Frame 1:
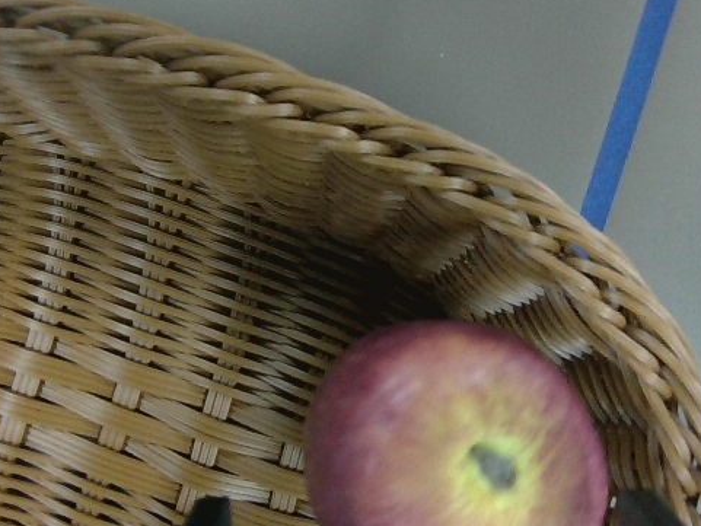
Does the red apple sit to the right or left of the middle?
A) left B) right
B
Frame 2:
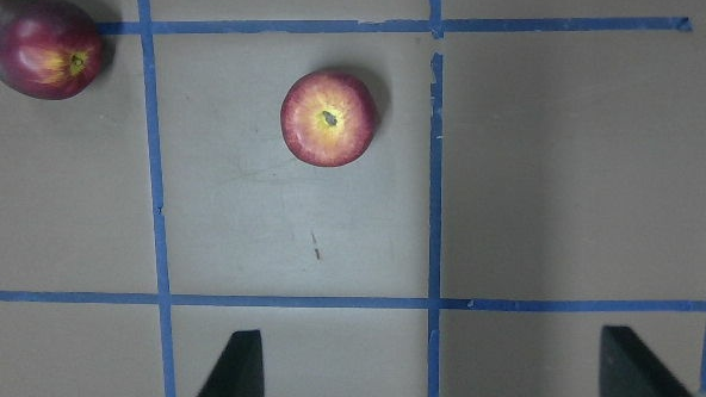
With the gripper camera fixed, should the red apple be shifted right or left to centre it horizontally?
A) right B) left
A
